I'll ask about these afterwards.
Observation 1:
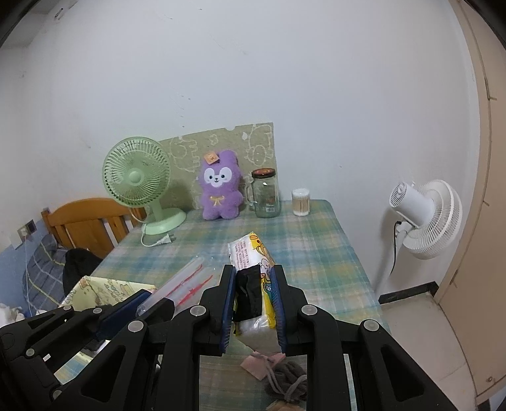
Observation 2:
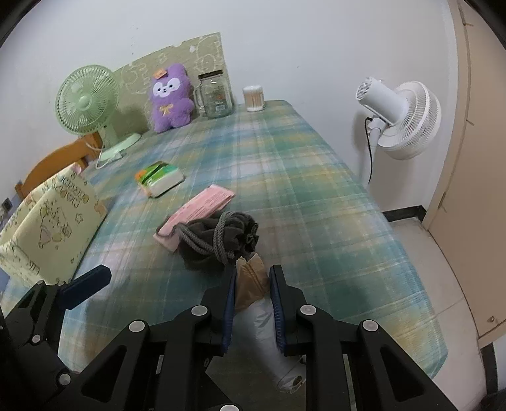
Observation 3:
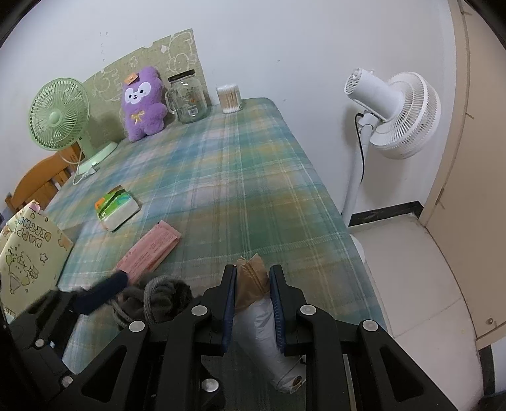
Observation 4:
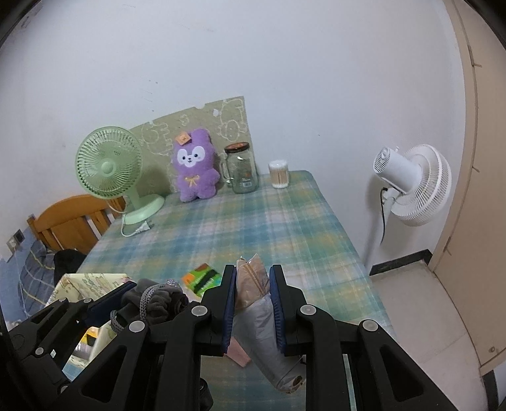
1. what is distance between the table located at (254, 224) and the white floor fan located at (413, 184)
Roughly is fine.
515 mm.
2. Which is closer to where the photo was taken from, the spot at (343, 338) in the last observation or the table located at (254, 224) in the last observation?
The spot at (343, 338) in the last observation.
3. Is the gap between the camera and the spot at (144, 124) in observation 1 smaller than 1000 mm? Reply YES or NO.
YES.
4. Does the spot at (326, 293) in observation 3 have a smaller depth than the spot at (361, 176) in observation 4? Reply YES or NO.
YES.
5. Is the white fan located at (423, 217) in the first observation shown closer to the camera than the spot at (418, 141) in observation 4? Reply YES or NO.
YES.
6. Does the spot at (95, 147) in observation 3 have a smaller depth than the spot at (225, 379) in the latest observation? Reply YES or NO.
NO.
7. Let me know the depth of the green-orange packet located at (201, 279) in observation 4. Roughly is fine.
309 mm.
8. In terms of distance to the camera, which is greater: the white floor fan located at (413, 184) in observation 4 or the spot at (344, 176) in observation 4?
The spot at (344, 176) in observation 4.
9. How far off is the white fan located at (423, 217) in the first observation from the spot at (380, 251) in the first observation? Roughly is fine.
339 mm.
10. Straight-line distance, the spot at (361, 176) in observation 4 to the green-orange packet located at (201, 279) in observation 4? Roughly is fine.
677 mm.
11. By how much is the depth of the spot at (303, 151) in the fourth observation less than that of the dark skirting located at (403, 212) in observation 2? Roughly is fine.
333 mm.
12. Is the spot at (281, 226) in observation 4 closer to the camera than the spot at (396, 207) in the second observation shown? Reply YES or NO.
YES.
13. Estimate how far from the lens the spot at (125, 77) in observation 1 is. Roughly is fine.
554 mm.
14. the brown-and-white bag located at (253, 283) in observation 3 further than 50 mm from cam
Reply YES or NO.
YES.
